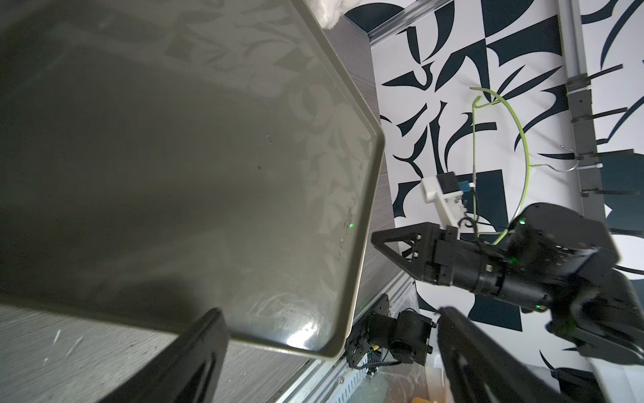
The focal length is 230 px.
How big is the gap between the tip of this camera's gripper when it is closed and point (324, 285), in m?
0.065

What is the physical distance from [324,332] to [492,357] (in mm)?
112

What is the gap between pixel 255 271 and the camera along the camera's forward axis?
122 mm

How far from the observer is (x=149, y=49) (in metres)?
0.093

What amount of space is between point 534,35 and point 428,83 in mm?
248

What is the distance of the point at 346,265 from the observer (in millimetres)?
179

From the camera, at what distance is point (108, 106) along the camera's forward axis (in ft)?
0.272

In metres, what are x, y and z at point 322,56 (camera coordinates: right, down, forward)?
(-0.005, -0.101, 0.177)

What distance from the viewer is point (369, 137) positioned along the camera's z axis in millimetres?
224

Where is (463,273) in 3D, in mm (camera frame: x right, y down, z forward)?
(158, 88, 265)

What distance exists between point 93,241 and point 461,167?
2.511 ft

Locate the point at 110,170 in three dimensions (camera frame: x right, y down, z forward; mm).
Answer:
(-80, -8, 82)

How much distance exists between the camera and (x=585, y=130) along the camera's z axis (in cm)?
48.8

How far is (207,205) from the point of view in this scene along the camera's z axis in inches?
4.19

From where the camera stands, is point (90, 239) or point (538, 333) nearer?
point (90, 239)

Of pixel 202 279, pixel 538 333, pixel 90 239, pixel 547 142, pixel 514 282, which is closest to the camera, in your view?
pixel 90 239

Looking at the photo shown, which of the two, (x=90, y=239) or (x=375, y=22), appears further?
(x=375, y=22)

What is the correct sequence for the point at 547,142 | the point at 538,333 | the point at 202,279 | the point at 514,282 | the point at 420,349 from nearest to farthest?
the point at 202,279, the point at 514,282, the point at 420,349, the point at 547,142, the point at 538,333

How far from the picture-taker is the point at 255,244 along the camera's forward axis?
0.403ft

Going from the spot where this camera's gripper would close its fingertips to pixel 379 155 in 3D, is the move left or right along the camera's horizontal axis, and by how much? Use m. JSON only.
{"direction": "right", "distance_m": 0.052}

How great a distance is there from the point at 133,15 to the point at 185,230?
0.084 metres

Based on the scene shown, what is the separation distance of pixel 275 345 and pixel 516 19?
0.817m

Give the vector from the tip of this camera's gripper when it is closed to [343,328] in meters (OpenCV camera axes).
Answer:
(0.011, 0.041, 0.068)

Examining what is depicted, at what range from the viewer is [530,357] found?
2.046 ft

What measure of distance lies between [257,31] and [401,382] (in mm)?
845

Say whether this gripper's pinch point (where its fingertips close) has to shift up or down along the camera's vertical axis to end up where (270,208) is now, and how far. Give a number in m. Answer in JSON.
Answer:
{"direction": "up", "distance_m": 0.043}

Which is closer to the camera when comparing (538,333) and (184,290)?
(184,290)
